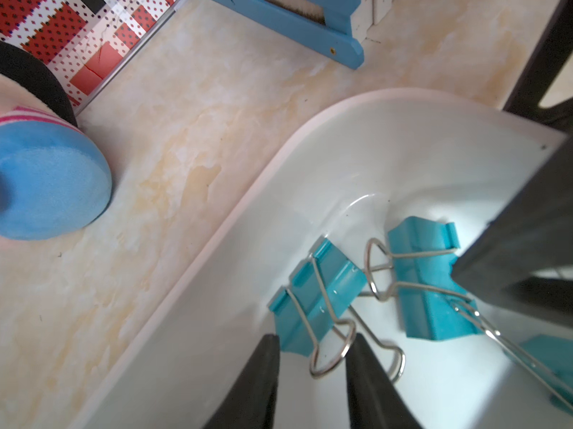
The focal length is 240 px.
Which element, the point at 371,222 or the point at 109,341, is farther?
the point at 109,341

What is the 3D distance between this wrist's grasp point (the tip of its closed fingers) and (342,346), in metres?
0.041

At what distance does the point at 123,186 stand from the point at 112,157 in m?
0.038

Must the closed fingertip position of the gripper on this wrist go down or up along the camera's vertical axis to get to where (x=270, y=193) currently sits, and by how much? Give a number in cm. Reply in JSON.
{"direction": "up", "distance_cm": 5.8}

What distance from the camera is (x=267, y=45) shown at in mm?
220

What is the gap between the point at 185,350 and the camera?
119 mm

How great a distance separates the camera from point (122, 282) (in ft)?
0.639

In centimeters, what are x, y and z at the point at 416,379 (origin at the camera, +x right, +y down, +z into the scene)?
(6.2, 7.4, 11.1)

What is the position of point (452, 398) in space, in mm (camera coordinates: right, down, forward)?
(76, 79, 104)

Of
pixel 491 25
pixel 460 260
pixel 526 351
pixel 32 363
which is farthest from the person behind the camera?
pixel 32 363

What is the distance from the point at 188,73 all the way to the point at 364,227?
22.4 centimetres

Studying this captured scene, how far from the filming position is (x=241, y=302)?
0.131m

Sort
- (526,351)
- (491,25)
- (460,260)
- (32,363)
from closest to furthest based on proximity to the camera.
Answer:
(460,260)
(526,351)
(491,25)
(32,363)

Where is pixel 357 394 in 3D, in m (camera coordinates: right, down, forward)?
(0.019, 0.044, 0.062)

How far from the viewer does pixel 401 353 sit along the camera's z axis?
0.115 m

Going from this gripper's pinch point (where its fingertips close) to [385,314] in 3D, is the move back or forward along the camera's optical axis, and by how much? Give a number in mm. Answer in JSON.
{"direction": "forward", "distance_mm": 28}

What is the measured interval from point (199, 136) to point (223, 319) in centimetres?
14.9

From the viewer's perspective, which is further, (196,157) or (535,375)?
(196,157)

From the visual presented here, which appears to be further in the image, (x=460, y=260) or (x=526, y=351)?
(x=526, y=351)

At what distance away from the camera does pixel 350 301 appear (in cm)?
12.3

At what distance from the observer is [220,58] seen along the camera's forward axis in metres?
0.237

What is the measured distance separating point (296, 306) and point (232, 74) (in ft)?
0.650

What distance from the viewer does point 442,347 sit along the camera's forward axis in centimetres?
11.0

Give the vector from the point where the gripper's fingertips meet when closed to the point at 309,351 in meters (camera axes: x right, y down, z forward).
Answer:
(0.003, 0.016, 0.029)

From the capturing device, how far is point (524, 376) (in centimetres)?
9.6

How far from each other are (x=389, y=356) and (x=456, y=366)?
30mm

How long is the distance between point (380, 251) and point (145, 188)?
0.196m
